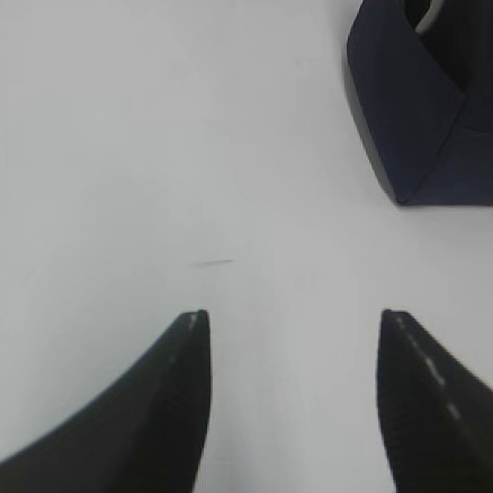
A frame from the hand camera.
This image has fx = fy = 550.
gripper tip distance to the bag @ x=475, y=48 (inches): 11.8
